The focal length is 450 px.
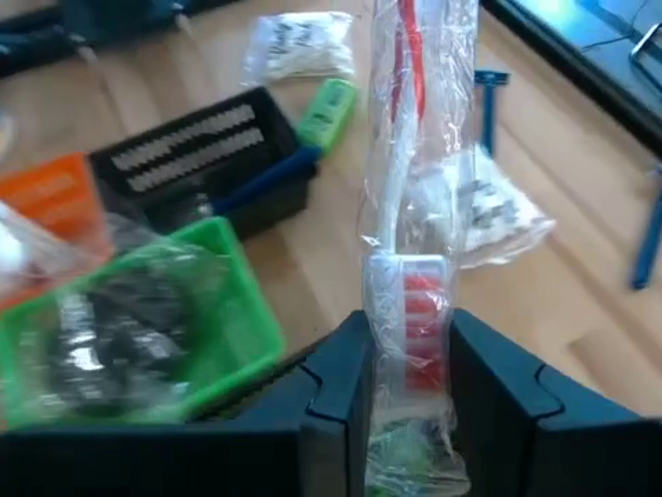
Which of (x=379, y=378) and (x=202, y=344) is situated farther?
(x=202, y=344)

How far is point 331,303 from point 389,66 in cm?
23.3

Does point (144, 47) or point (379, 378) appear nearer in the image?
point (379, 378)

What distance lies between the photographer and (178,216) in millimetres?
388

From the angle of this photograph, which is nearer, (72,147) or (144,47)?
(72,147)

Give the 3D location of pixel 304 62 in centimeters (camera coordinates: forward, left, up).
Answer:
(44.9, 2.6, 18.6)

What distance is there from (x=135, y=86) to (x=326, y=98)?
0.213m

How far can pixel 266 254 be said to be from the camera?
0.361 metres

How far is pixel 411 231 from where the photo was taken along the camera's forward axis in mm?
110

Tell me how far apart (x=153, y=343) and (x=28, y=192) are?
0.168m

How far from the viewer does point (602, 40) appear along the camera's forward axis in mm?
1668

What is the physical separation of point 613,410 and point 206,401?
23.1 centimetres

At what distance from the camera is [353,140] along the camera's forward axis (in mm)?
410

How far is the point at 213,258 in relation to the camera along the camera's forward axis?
32.0 cm

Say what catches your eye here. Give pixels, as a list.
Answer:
- clear-wrapped red toothbrush (406, 276)

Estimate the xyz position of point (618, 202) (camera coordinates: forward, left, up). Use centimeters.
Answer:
(34.8, -23.9, 3.8)

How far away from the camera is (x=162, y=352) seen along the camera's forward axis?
300 mm

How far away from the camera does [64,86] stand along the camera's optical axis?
489 millimetres
